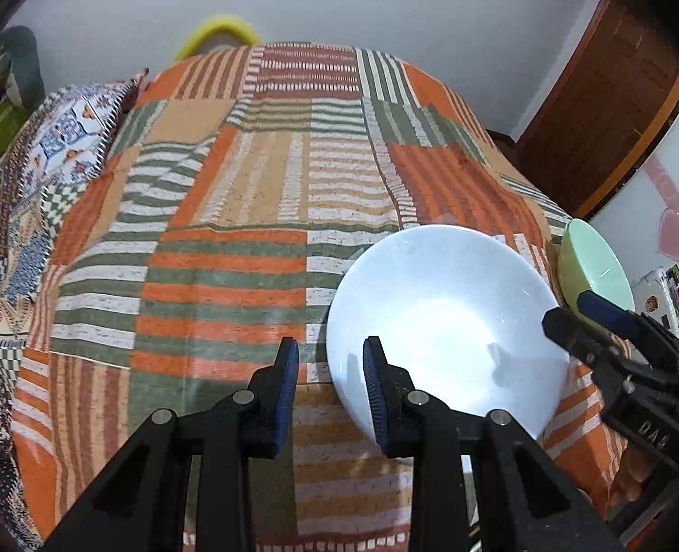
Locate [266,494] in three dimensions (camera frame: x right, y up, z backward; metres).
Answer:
(-0.041, -0.125, -0.118)

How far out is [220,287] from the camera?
173mm

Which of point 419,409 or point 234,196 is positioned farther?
point 234,196

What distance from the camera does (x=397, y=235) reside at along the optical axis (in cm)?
16.8

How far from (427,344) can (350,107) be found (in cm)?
35.7

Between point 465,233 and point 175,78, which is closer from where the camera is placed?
point 465,233

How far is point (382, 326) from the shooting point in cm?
16.9

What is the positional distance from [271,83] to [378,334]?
1.438ft

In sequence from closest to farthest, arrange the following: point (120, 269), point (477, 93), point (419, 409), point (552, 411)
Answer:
point (419, 409), point (552, 411), point (120, 269), point (477, 93)

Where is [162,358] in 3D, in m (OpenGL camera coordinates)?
(-0.111, -0.053, -0.144)

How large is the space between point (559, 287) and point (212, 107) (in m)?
0.517

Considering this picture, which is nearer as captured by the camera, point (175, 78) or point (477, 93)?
point (175, 78)

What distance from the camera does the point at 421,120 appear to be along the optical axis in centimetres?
37.5

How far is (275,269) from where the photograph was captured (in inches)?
7.32

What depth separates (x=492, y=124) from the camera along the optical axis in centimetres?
164.8

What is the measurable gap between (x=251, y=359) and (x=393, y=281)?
0.100 metres

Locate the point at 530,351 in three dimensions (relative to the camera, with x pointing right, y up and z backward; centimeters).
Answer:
(12.8, -5.0, -14.8)

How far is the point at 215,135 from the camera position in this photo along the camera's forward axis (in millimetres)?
284

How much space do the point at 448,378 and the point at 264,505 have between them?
140mm

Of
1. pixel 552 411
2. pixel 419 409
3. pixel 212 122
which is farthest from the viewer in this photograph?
pixel 212 122

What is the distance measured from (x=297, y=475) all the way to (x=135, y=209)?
25.2 centimetres

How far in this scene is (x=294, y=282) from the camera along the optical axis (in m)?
0.184

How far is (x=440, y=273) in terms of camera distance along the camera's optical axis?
179 mm
